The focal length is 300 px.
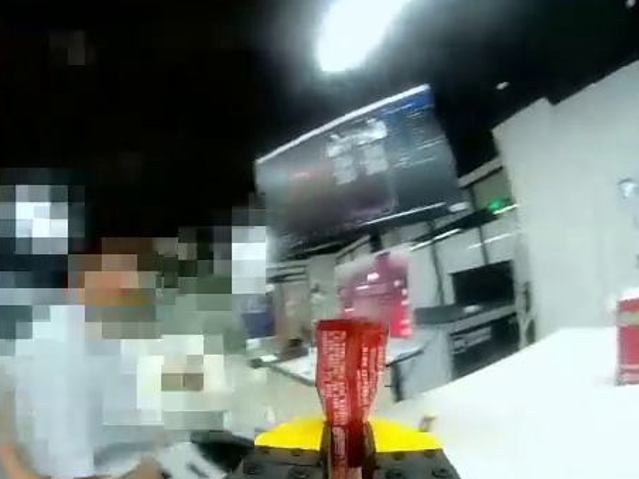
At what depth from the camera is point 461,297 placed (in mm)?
3491

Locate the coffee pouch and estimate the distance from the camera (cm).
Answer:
[348, 414], 9.3 cm

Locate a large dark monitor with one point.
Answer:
(345, 188)

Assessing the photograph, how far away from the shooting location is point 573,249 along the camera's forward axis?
185.4 cm

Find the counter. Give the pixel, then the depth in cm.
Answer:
(571, 435), 24.2 cm

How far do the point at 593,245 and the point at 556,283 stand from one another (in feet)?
1.635

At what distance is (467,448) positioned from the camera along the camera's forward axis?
1.081ft

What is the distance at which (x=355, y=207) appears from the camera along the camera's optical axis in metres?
0.769

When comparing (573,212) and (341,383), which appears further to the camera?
(573,212)

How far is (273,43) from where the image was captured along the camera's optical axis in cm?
175.7

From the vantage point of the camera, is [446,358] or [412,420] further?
[446,358]

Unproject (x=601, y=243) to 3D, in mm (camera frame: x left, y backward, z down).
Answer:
(-2270, -1629, -60)

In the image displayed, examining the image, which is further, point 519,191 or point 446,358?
point 519,191

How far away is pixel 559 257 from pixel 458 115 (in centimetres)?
164.8

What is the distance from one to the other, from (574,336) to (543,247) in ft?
5.952

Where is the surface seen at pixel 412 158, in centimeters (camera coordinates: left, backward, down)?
(-22.0, -68.6, -20.0)

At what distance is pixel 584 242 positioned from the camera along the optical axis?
1763mm

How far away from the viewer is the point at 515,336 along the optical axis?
2.227 meters

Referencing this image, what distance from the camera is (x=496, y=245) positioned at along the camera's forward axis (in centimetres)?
336.6

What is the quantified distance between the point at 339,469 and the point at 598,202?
9.198 ft
